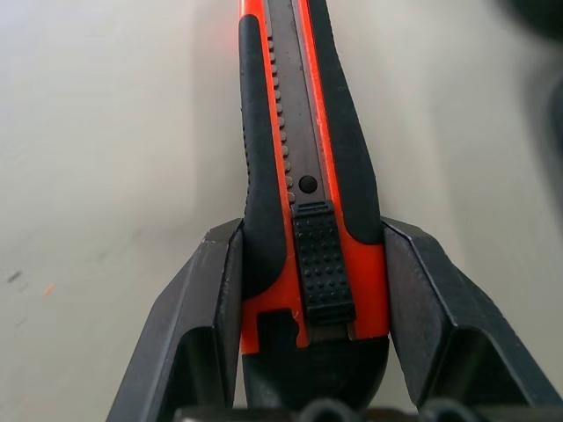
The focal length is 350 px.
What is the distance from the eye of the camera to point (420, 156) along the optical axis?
4.66 inches

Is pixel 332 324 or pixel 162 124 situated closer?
pixel 332 324

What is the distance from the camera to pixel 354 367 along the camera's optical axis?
82mm

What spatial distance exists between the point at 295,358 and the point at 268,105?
0.069 metres

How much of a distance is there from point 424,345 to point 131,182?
0.305ft

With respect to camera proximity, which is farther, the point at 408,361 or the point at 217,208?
the point at 217,208

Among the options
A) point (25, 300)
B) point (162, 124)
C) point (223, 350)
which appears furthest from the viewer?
point (162, 124)

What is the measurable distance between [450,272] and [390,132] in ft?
0.220

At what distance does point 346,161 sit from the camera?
0.094m

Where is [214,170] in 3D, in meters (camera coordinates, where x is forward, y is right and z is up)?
(0.113, -0.022, 0.014)

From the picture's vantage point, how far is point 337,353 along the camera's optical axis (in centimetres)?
8.2

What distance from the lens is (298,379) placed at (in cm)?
8.1

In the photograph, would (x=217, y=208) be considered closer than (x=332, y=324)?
No

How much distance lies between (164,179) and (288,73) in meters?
0.051

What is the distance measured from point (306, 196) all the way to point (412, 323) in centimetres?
4.0

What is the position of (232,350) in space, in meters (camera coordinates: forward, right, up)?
(0.072, -0.010, -0.029)

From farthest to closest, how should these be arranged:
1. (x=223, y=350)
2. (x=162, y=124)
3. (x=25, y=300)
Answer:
(x=162, y=124), (x=25, y=300), (x=223, y=350)

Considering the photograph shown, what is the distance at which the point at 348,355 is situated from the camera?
0.082 metres

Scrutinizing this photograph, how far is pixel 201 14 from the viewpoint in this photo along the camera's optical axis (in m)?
0.134

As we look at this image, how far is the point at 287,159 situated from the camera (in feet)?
0.316

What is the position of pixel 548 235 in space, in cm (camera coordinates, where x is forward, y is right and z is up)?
(10.8, 8.6, -0.8)

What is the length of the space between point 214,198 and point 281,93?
1.52 inches

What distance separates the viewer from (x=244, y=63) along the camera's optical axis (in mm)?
108
